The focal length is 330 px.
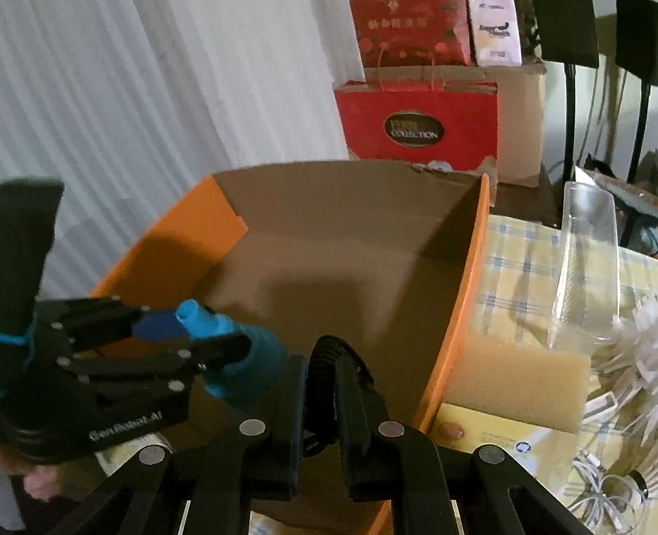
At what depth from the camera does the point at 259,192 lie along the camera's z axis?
347 millimetres

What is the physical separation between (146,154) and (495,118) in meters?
0.546

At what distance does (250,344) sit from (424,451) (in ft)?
0.479

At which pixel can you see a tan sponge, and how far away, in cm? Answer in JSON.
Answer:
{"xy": [517, 383], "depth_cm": 12.7}

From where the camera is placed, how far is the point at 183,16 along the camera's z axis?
26.2cm

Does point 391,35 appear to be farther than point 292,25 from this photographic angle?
Yes

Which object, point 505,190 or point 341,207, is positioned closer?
point 341,207

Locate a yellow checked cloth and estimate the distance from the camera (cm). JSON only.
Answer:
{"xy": [513, 266], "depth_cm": 26.6}

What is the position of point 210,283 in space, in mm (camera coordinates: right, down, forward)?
(-133, 17, 352)

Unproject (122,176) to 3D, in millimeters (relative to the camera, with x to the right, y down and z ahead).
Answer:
(-284, -129, 377)

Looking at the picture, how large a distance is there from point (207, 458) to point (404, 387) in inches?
6.92

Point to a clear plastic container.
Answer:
(587, 266)

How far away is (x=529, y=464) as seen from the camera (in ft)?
0.333

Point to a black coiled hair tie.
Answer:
[324,351]

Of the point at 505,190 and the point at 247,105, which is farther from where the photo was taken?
the point at 505,190

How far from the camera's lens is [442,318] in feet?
0.800

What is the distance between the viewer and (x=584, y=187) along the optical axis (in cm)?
25.4

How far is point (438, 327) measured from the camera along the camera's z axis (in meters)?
0.240

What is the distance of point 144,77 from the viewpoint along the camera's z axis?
1.015ft

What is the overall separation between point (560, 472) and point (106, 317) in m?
0.254

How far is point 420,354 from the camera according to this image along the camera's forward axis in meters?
0.228
